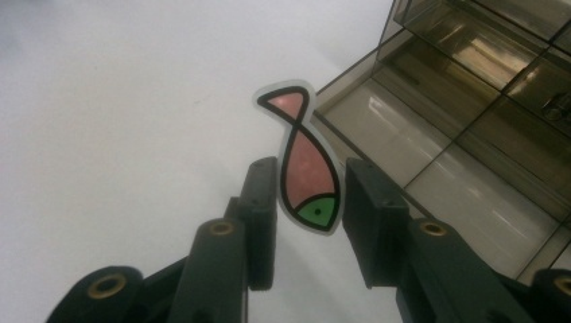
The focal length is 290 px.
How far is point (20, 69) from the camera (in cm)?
22.9
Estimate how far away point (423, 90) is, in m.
0.208
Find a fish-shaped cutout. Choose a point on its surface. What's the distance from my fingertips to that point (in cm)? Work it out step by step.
Where the fingertips would meet: pixel (308, 178), depth ~ 11.2 cm
Fish-shaped cutout: pixel (310, 182), depth ~ 9.7 cm
Ahead = object depth - fingertip depth = 9.7 - 11.2 = -1.5 cm
Right of the fingertips ~ 0.0 cm
Down from the fingertips ~ 0.0 cm
Straight-line distance = sqrt(ahead**2 + right**2 + down**2) = sqrt((-1.5)**2 + 0.0**2 + 0.0**2) = 1.5 cm
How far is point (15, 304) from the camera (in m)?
0.156
